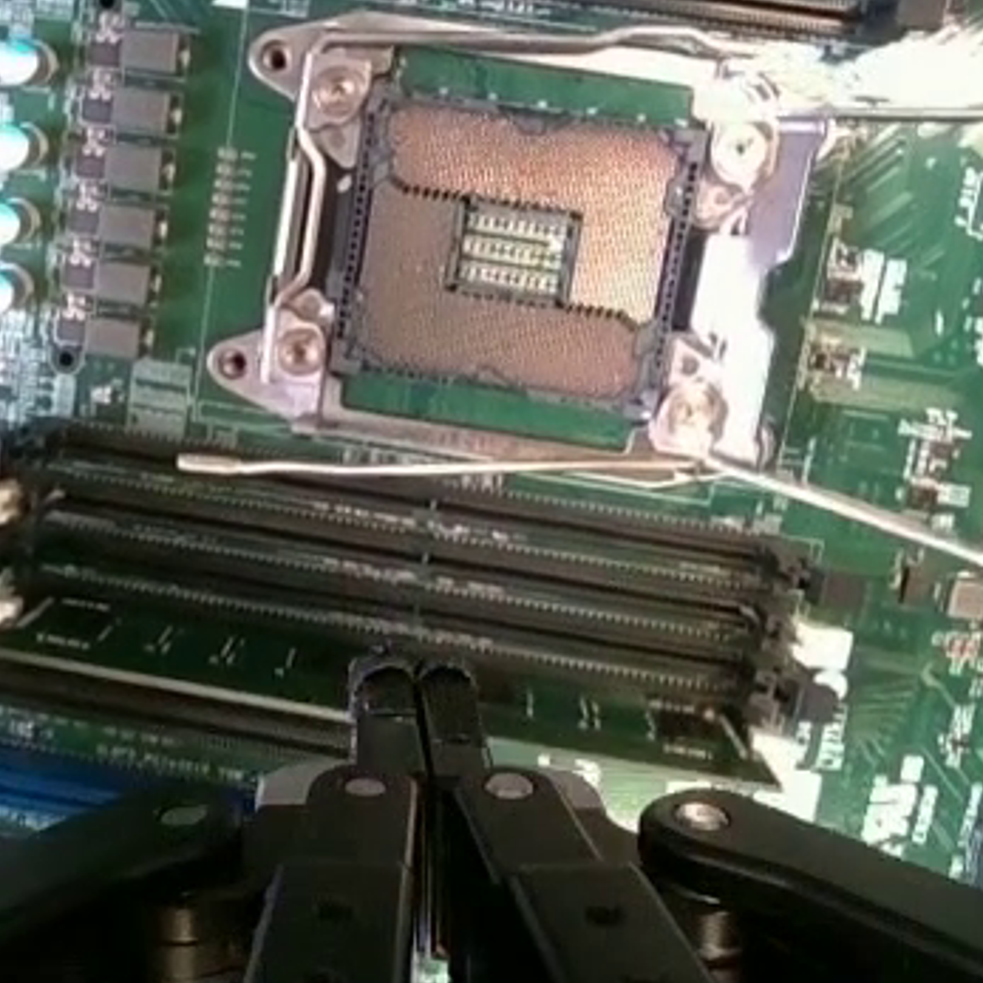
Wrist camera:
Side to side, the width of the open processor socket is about 8 cm.
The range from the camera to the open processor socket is 20 cm.
